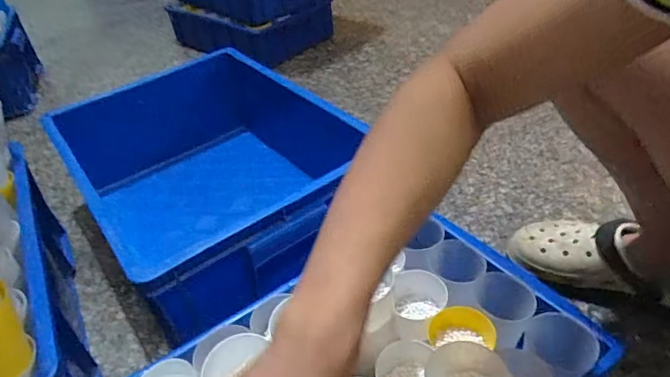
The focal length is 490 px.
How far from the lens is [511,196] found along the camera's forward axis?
0.769 metres

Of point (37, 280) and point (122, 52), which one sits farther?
point (122, 52)

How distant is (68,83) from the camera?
1222 mm

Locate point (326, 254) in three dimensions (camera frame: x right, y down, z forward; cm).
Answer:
(-0.5, 3.7, 27.4)

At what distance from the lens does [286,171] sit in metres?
0.868

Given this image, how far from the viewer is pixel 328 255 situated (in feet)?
0.895

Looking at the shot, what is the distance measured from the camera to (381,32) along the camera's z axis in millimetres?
1292

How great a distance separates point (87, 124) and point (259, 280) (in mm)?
486

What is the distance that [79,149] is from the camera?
2.814 feet

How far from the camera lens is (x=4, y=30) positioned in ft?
3.564

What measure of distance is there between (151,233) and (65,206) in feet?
0.680

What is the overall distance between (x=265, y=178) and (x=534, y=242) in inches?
17.55

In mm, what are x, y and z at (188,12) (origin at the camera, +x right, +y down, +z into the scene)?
(-375, -451, 1258)

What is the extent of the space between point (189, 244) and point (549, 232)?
0.512 meters

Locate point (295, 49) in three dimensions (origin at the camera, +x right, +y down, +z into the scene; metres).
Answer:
(-0.102, -0.356, 1.258)

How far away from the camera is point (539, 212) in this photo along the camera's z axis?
0.734m

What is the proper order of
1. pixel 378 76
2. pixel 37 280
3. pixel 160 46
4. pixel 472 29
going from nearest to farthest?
pixel 472 29 → pixel 37 280 → pixel 378 76 → pixel 160 46

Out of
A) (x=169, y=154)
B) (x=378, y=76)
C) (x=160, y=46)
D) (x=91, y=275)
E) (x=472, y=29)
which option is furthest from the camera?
(x=160, y=46)

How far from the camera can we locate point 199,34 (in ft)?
4.121

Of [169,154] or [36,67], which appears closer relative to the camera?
[169,154]

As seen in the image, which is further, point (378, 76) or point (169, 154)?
point (378, 76)

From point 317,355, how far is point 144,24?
1.373 m

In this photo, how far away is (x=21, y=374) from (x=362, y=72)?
2.957 feet
